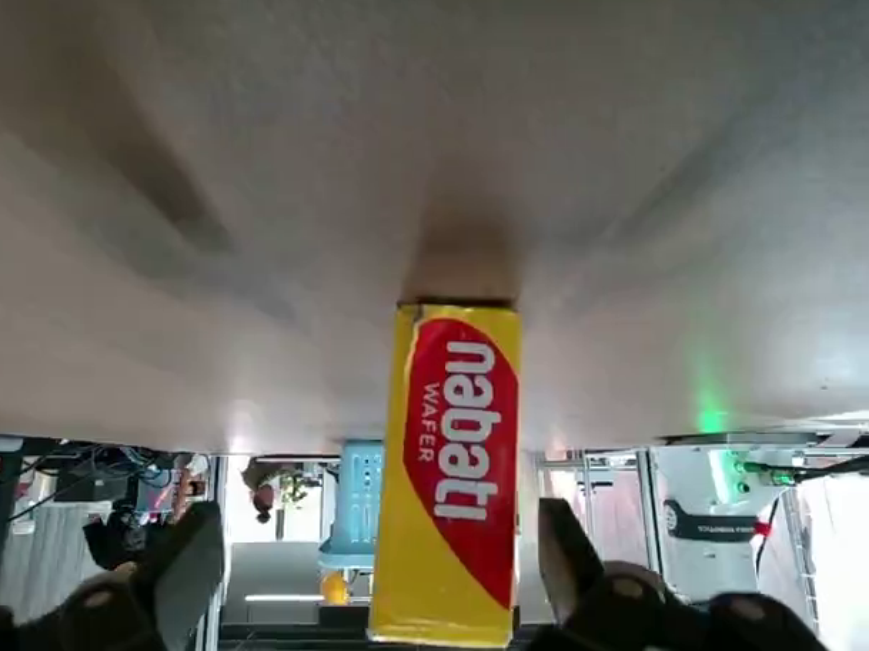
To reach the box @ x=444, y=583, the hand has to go right.
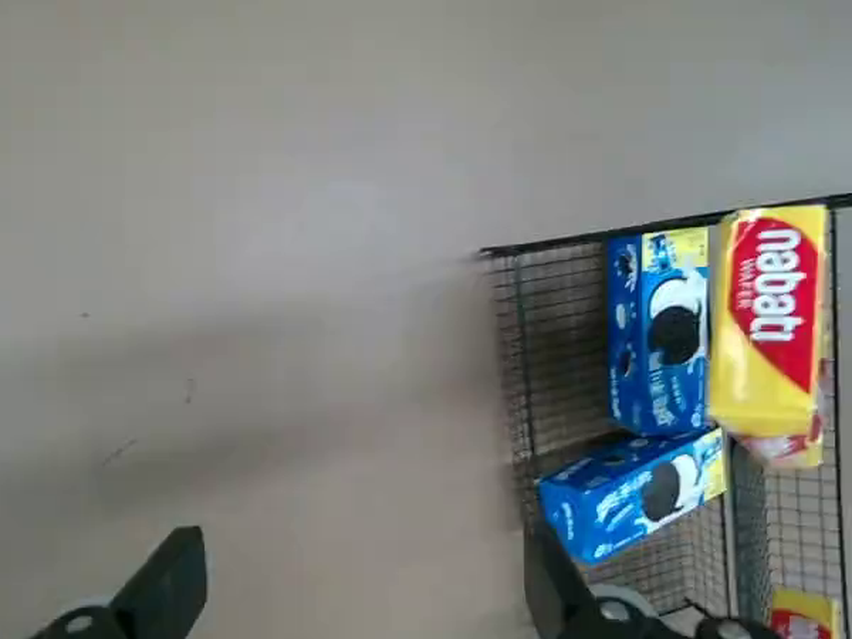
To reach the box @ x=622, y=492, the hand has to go right.
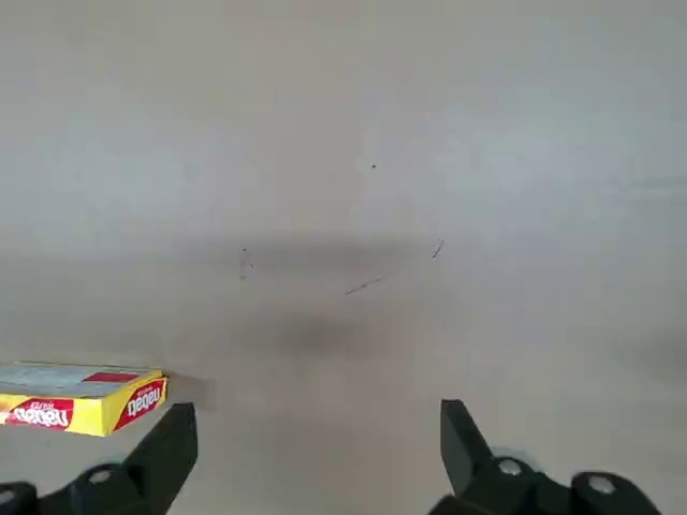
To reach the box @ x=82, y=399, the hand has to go left.
